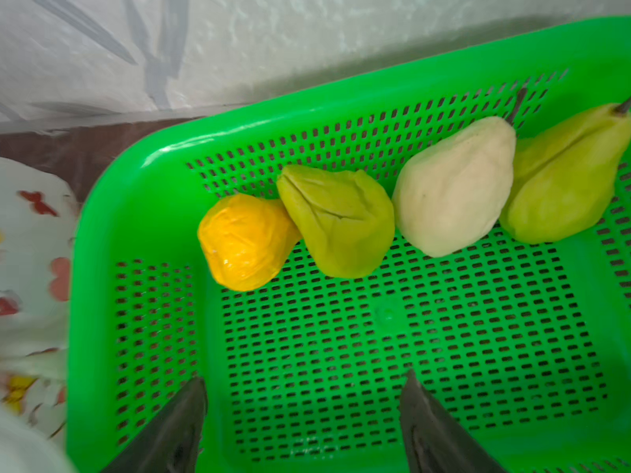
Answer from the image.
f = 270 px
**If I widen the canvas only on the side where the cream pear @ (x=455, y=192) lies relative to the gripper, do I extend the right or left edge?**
right

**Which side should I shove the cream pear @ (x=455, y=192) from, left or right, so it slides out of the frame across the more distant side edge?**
right

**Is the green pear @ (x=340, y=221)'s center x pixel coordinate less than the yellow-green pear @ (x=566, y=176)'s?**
yes

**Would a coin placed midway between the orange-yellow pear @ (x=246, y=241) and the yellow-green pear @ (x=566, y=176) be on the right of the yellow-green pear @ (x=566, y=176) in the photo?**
no

